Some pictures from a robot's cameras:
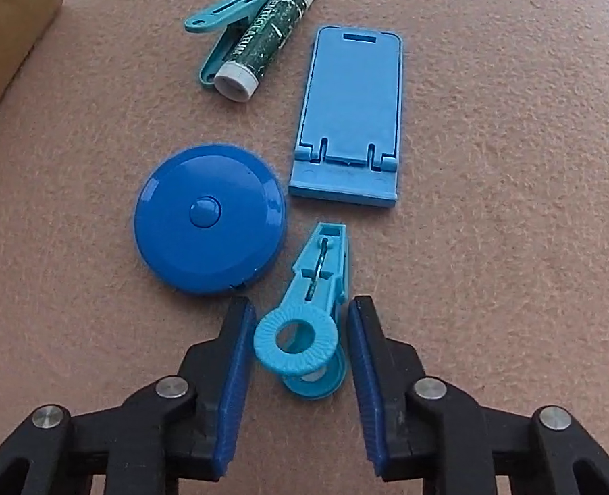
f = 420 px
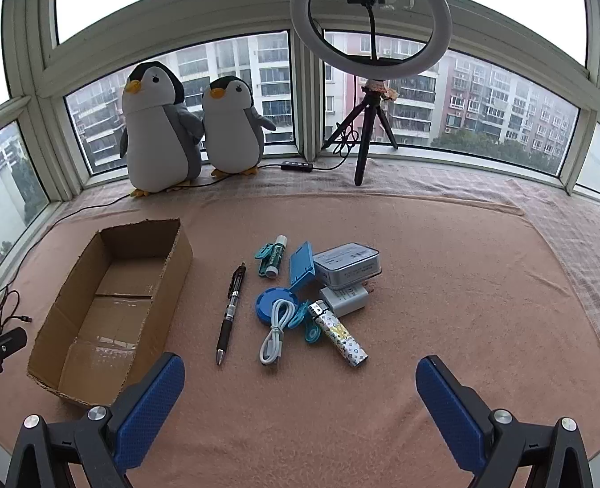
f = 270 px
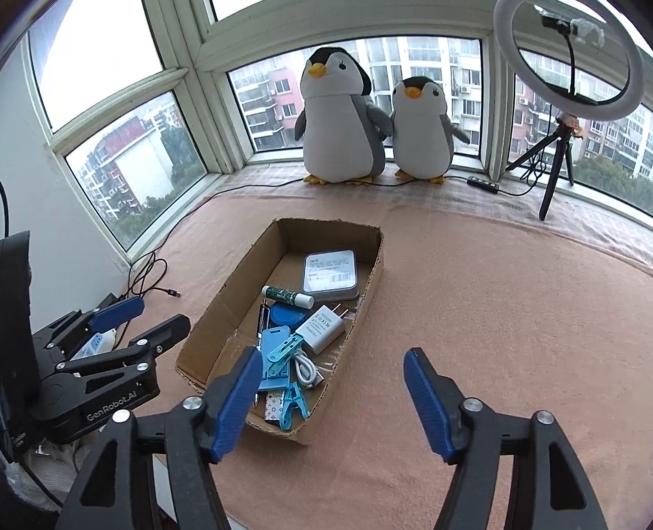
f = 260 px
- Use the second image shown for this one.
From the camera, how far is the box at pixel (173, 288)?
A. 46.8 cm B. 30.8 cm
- B.
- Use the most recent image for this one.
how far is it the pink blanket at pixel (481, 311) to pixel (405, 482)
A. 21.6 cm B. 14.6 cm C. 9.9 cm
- A.
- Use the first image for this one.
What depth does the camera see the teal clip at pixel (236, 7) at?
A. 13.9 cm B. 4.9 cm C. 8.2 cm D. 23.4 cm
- A.
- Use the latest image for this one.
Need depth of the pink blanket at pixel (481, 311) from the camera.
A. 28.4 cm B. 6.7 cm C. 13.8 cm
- A.
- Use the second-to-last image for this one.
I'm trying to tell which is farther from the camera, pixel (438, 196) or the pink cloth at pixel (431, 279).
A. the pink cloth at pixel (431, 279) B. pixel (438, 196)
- B.
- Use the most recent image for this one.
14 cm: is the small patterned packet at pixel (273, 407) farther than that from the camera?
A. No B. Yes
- B.
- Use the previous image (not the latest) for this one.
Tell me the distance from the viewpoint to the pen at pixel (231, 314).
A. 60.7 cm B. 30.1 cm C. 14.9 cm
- B.
